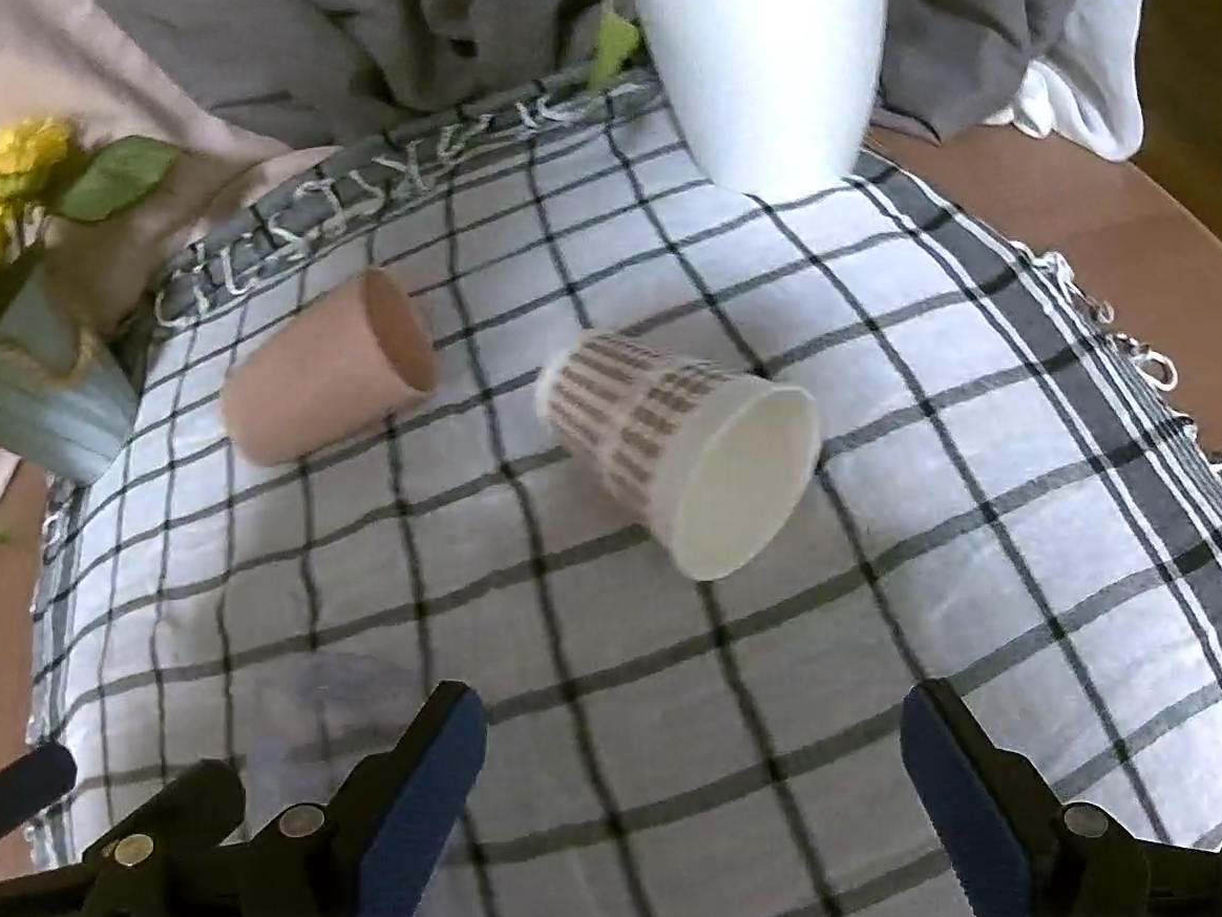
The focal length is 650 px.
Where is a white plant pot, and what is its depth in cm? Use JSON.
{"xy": [766, 54], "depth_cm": 25.4}
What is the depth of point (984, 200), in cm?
33.4
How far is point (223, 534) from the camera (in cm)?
29.2
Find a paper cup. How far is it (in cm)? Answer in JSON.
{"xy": [709, 452], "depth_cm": 19.2}
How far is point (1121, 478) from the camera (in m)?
0.231
